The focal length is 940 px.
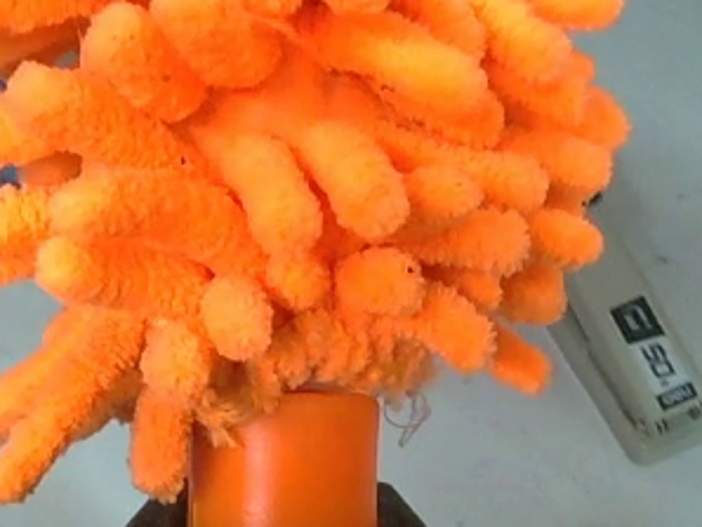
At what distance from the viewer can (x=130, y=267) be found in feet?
0.310

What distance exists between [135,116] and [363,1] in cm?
2.6

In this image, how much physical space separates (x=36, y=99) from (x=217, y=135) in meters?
0.019

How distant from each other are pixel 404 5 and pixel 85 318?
4.9cm

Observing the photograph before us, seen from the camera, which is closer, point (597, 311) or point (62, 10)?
point (62, 10)

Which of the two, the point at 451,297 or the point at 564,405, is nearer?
the point at 451,297

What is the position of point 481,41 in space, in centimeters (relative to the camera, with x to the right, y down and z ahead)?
(1.4, -2.4, 10.7)

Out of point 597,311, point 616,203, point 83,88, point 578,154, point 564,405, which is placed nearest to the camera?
point 83,88

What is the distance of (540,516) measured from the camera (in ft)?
1.103

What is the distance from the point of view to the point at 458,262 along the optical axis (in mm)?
107

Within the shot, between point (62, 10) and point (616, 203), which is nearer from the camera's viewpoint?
point (62, 10)

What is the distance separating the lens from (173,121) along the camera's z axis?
9.9 cm

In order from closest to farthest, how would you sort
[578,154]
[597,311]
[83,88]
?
[83,88]
[578,154]
[597,311]

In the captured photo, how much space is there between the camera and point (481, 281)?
0.363 ft

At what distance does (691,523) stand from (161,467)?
0.272 m

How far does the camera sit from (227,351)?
0.313 ft

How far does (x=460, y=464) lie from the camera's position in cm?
35.3

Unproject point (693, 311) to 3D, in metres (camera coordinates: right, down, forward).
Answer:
(0.133, 0.020, 0.372)

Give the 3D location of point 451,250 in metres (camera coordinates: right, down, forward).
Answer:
(0.011, -0.001, 0.106)

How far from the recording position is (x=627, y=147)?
0.421m

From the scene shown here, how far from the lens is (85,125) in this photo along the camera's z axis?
0.095 meters

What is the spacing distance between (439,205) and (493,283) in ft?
0.050
